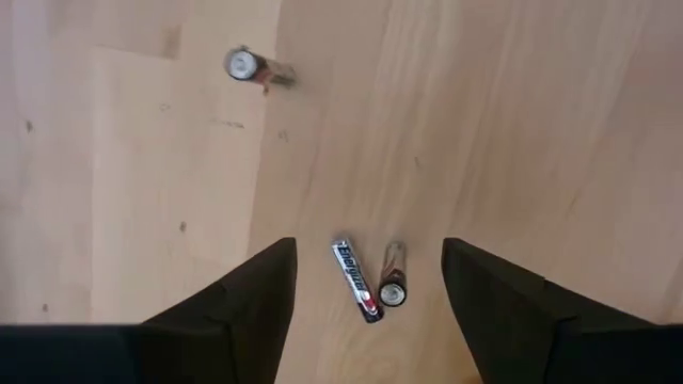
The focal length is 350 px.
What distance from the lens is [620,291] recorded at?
146 millimetres

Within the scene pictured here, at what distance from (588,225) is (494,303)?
0.095 metres

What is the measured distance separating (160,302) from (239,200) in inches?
3.11

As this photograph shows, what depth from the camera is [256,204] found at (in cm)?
16.8

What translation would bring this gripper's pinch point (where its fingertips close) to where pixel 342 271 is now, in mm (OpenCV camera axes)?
(-11, 18, 57)

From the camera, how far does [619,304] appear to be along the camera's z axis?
147 millimetres

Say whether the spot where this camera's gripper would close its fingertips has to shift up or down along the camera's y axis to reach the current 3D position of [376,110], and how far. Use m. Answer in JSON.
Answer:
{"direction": "up", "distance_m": 0.056}

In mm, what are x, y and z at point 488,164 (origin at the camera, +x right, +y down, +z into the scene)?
(61, -13, 145)

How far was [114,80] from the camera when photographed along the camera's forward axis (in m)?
0.167

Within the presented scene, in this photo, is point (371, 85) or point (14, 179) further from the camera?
point (14, 179)

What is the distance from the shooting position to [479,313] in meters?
0.084

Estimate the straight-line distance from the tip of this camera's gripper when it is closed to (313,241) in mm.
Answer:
62

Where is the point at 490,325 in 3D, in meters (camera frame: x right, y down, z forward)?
(0.034, 0.030, 0.079)

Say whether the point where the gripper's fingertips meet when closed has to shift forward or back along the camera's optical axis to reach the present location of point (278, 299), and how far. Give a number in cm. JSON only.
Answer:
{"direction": "back", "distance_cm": 2.5}

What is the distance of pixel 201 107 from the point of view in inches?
6.39

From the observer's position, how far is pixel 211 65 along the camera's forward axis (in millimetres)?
157

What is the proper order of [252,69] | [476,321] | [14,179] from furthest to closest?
[14,179]
[252,69]
[476,321]

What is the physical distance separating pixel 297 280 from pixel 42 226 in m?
0.151

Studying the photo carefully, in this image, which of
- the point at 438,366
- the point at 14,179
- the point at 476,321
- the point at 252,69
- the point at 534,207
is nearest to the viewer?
the point at 476,321

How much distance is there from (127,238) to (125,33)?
0.339ft

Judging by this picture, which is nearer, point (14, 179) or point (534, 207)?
point (534, 207)

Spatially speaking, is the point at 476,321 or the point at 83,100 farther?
the point at 83,100

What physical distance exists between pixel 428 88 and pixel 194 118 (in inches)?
4.27

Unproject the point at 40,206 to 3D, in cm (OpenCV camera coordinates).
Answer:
(-17.0, 0.6, 19.1)

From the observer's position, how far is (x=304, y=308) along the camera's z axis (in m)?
0.175

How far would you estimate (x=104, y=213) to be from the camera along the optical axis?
0.185 meters

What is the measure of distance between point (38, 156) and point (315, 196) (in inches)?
6.07
